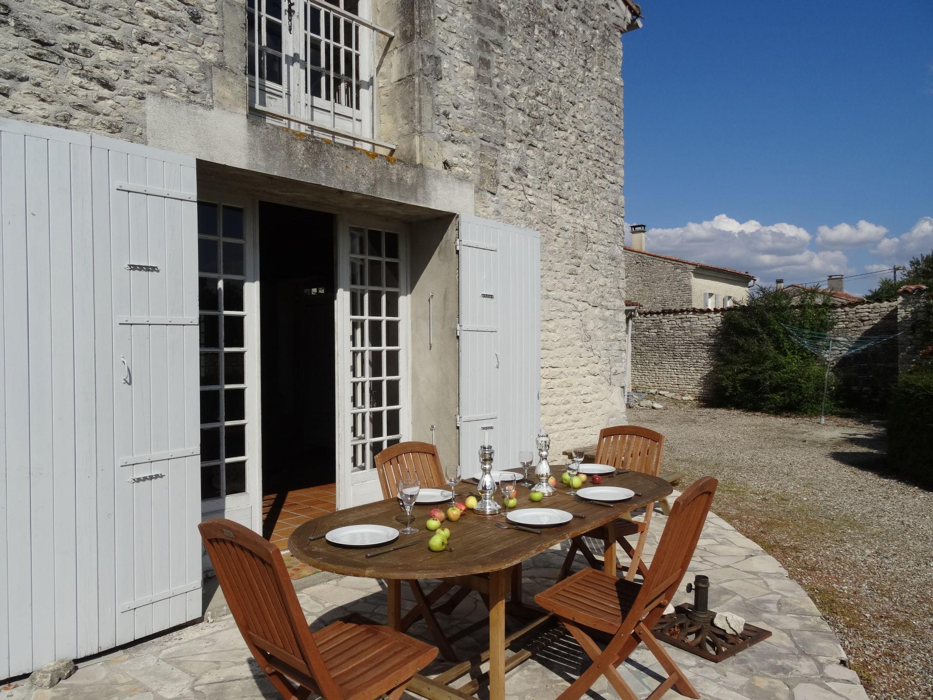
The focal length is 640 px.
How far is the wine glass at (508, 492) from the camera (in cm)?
271.3
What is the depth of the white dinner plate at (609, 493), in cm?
294.1
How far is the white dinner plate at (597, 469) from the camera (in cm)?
345.7
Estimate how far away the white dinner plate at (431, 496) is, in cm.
286.7
